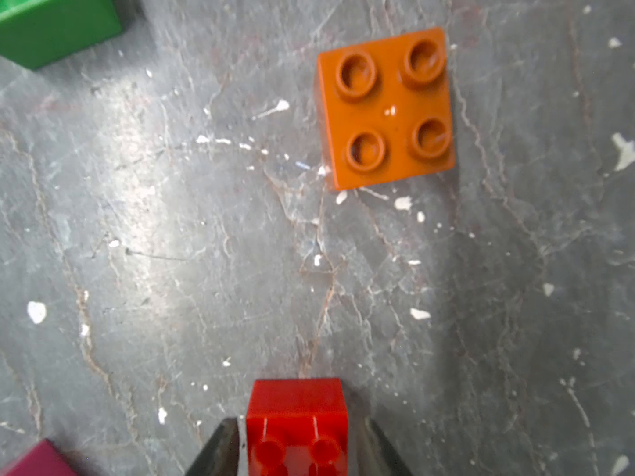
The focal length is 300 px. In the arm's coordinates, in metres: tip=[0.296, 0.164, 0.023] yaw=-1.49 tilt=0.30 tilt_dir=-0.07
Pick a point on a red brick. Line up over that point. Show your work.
Red brick: at (297, 437)
Spot straight below the gripper: (304, 432)
Offset right in the image ≈ -0.003 m
Offset up in the image ≈ 0.002 m
Image right, in the arm's axes = (cos(yaw), sin(yaw)) = (cos(-1.49), sin(-1.49)) = (0.081, -0.997)
Image up, in the arm's axes = (-sin(yaw), cos(yaw)) = (0.997, 0.081)
Move = offset right · image right + offset up · image up = -0.003 · (0.081, -0.997) + 0.002 · (0.997, 0.081) = (0.002, 0.003) m
Target = tip + move = (0.296, 0.164) + (0.002, 0.003) = (0.298, 0.167) m
Distance to move = √(0.002² + 0.003²) = 0.004 m
Lined up before moving (within 0.02 m)? 0.004 < 0.02, so yes
